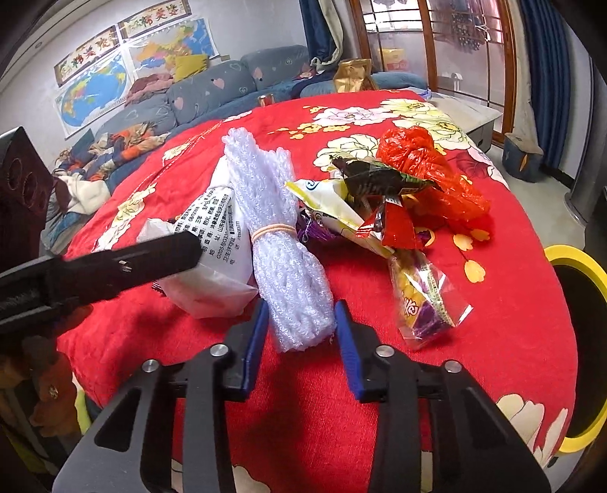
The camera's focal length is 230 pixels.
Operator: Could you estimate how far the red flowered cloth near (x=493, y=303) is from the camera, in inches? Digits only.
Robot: 4.1
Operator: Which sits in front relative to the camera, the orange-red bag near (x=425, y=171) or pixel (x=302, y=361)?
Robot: pixel (x=302, y=361)
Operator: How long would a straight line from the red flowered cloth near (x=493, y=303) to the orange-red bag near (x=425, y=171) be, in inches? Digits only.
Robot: 4.7
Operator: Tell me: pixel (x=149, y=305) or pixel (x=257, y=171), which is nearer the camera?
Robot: pixel (x=257, y=171)
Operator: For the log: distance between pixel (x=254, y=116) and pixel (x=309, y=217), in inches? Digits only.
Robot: 21.6
